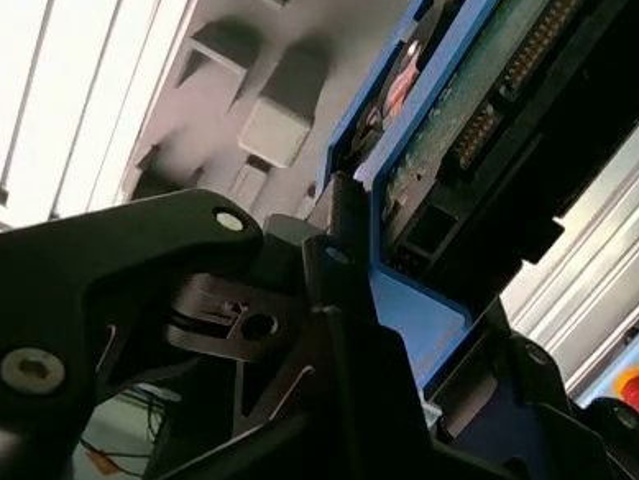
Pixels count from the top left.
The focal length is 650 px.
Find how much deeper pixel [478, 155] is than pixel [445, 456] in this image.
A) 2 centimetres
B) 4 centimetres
B
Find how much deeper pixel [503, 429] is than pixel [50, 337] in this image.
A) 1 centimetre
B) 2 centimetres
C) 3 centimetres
C
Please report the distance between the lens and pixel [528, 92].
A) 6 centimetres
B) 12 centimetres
B
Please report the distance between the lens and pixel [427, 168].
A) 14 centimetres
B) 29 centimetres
A
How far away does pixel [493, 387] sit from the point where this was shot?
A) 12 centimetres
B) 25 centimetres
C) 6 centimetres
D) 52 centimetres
A
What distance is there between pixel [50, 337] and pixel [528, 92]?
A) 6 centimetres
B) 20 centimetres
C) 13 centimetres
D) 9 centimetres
D
